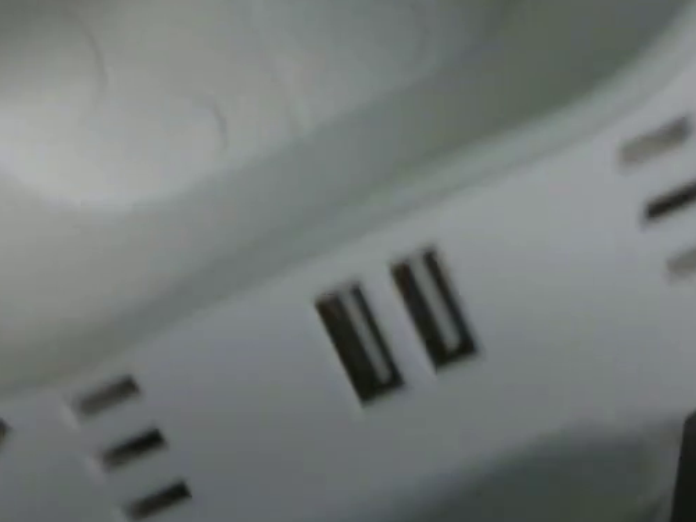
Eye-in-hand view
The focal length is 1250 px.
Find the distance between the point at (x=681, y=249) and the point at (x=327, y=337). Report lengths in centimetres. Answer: About 4 centimetres, straight-line.
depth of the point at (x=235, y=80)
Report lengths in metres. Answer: Depth: 0.13 metres.
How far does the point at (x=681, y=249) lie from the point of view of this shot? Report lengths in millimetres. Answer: Somewhere near 132 millimetres.
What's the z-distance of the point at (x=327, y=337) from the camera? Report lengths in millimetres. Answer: Approximately 132 millimetres.
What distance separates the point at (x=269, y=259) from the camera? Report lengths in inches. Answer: The point at (x=269, y=259) sits about 5 inches away.
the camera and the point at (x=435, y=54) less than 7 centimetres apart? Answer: No
